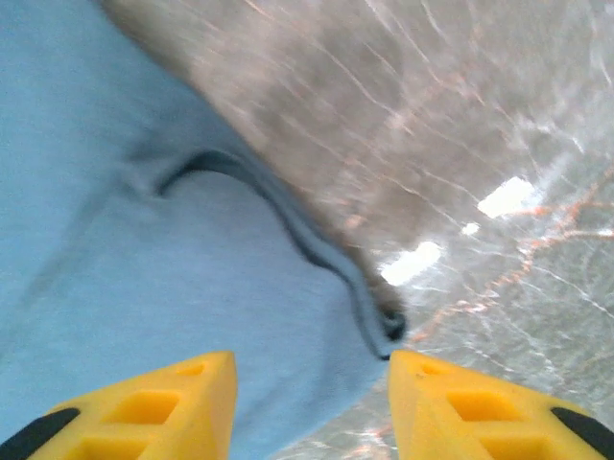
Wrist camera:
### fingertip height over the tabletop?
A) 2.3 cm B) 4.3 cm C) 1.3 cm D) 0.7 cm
B)

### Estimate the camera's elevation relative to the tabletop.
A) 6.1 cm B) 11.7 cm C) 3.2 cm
B)

